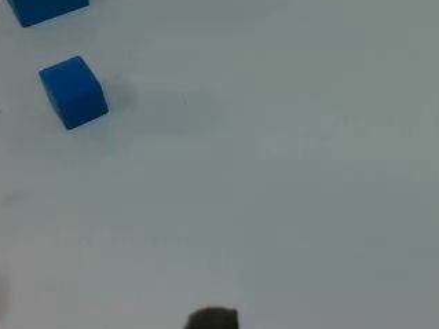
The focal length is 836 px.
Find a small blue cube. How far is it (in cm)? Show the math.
Location: (72, 91)
Endpoints: (62, 62), (88, 122)
Apparent size = sqrt((88 - 62)^2 + (122 - 62)^2) = 65 px
Physical size: about 4.0 cm
Depth = focal length * physical size / apparent size = 836 * 4.0 / 65 = 51.4 cm
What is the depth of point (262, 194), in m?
0.487
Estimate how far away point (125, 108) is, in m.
0.534
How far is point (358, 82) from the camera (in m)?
0.545
